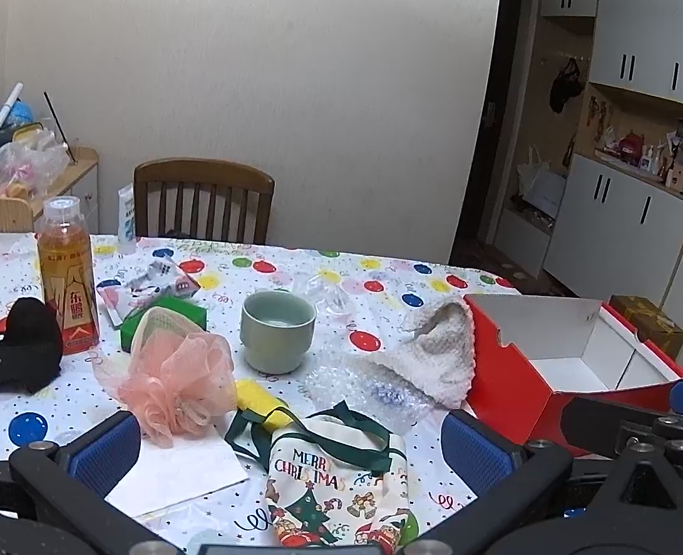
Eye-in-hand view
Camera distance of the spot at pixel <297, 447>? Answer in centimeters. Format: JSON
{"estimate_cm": 39.7}
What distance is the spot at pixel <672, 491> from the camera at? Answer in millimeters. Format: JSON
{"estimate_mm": 68}
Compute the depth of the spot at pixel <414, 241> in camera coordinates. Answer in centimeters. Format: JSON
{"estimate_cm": 172.7}
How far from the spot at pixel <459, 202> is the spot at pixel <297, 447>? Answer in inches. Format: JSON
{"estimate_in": 57.4}
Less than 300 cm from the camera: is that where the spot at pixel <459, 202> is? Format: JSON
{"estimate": true}
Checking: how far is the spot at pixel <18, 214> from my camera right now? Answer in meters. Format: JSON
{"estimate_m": 0.779}
